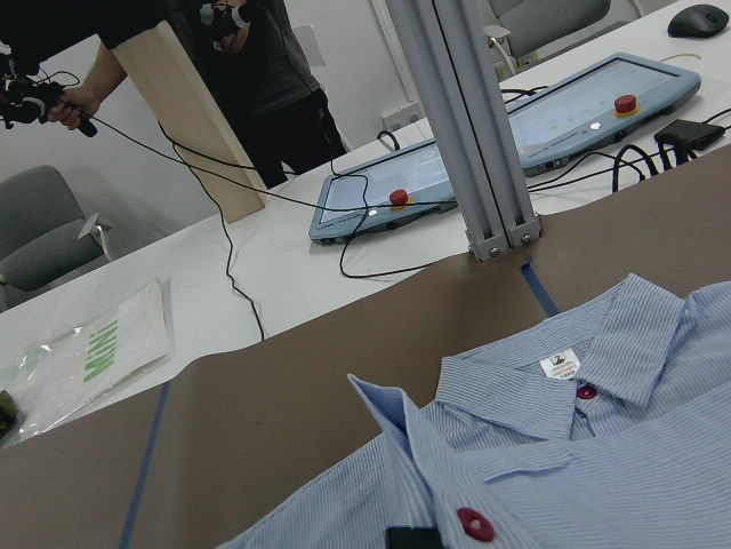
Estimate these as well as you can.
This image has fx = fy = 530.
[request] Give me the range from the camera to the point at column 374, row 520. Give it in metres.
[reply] Around 0.359 m.
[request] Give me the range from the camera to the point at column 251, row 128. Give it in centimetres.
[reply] I'd say 138.3 cm.
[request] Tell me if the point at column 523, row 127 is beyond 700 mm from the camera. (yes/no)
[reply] yes
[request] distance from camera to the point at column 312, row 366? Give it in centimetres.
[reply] 50.9 cm or so.
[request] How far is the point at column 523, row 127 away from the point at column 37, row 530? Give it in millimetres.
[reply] Close to 838 mm.
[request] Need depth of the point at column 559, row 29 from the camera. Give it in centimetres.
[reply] Roughly 203.8 cm from the viewpoint.
